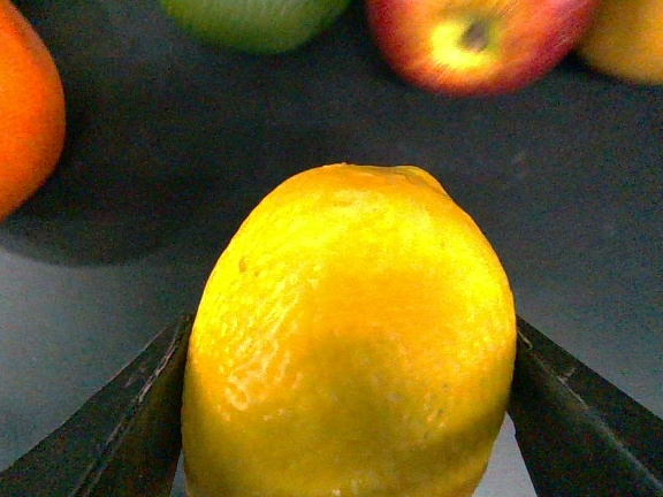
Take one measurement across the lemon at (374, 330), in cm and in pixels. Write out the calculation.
Physical size ≈ 5.8 cm
Opposite edges: (192, 330), (516, 330)
Apparent size = 516 − 192 = 324 px
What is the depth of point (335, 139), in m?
0.193
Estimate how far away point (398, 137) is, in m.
0.193
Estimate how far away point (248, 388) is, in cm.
7.1
